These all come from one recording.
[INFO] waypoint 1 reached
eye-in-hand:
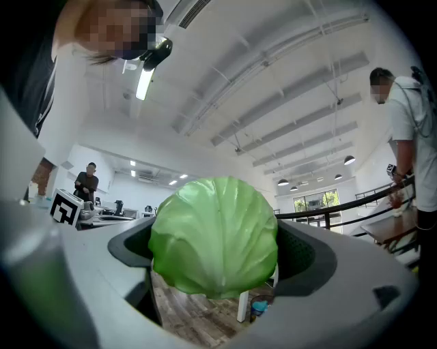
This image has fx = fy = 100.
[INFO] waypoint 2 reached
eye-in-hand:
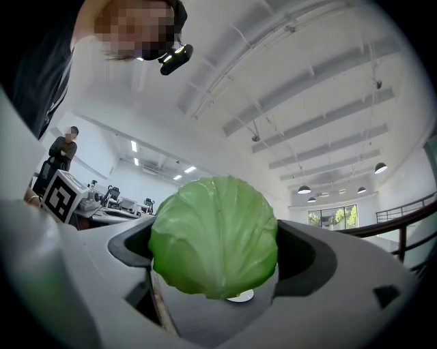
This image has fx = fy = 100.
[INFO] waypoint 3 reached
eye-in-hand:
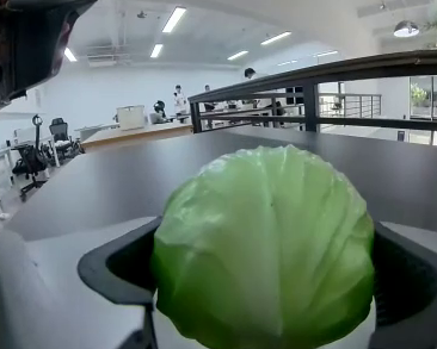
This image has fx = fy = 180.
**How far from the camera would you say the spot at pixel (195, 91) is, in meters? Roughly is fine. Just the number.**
6.7

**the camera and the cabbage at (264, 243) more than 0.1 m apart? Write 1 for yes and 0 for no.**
0

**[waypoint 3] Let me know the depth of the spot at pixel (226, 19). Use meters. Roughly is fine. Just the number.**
3.9

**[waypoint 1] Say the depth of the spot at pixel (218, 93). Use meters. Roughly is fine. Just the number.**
1.9

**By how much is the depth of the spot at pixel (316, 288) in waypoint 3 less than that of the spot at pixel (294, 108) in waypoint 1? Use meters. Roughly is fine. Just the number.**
2.3

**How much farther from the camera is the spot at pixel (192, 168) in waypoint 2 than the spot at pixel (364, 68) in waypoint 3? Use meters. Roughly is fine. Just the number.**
4.0

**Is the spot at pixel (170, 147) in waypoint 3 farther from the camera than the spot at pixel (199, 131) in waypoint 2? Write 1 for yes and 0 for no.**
0

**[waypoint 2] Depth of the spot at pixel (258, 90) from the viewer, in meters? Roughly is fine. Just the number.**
1.9

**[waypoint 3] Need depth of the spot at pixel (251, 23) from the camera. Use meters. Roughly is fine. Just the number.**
4.0

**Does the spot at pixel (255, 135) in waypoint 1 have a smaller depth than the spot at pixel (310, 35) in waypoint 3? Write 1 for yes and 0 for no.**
0

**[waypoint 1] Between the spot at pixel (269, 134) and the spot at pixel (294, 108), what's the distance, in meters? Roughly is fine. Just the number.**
1.4

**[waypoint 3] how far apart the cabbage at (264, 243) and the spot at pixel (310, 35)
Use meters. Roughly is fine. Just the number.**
3.9

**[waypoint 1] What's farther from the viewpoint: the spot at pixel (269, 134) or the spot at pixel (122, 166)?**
spot at pixel (122, 166)

